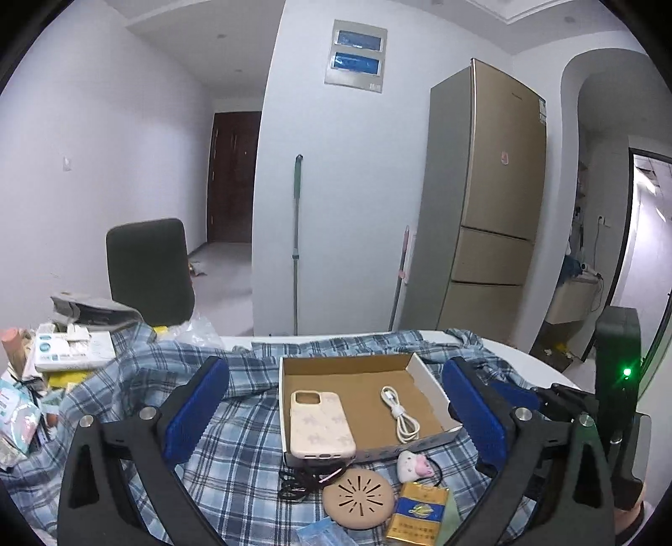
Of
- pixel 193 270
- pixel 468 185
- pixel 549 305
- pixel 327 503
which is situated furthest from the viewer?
pixel 193 270

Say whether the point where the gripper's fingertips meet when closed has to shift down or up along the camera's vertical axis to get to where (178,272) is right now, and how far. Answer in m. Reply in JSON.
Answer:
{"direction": "up", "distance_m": 0.082}

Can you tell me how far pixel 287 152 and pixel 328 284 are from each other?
798 mm

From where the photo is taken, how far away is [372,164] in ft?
4.322

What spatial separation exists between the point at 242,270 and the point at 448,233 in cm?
249.5

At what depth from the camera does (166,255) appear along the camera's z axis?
2.840 feet

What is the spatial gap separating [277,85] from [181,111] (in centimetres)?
206.3

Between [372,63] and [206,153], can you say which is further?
[206,153]

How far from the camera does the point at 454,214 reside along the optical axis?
1061 mm

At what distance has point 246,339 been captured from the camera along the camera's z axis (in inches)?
19.79

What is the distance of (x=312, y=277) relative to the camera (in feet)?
4.933

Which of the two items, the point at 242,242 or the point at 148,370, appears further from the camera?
the point at 242,242

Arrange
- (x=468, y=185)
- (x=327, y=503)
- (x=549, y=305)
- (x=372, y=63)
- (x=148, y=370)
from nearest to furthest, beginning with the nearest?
(x=327, y=503) → (x=148, y=370) → (x=468, y=185) → (x=372, y=63) → (x=549, y=305)

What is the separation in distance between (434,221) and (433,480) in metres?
1.222

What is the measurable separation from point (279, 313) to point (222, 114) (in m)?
3.561

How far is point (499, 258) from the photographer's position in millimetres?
1063

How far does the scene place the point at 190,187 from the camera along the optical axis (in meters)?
2.943

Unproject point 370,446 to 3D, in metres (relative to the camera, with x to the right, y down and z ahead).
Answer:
(0.047, 0.218, 0.294)

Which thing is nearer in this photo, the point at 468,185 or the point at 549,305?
the point at 468,185

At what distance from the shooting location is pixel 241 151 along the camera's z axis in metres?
3.411

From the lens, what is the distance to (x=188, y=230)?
3.086 m

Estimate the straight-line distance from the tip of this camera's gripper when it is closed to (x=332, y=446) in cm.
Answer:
18.3

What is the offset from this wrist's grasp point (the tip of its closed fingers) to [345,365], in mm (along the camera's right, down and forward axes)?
(17, 106, 298)

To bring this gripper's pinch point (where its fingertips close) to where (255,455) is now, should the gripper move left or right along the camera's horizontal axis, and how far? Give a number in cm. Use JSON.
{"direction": "left", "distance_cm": 10.2}

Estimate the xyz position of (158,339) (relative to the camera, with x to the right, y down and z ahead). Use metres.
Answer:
(-0.343, 0.108, 0.406)

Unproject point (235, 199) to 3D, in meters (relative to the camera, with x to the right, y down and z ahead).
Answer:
(-1.565, -1.320, 3.682)

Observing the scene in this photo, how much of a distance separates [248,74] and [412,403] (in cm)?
363.6
